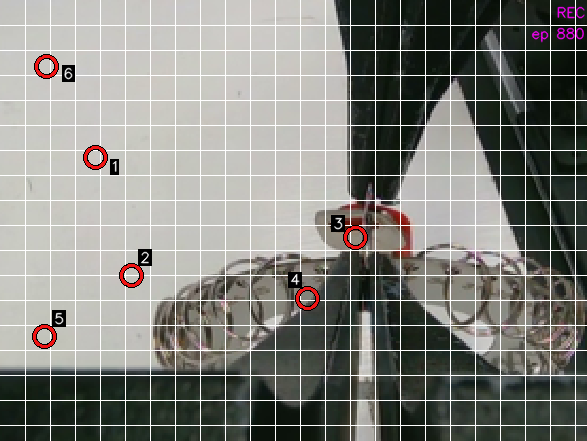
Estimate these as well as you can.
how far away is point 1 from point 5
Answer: approximately 5.7 inches
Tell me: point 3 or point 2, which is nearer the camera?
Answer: point 3
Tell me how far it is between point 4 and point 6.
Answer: approximately 18.5 inches
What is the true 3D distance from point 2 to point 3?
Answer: approximately 11.7 inches
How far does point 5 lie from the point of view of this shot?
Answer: approximately 16.3 inches
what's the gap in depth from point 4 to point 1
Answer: approximately 12.7 inches
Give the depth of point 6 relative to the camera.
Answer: approximately 21.7 inches
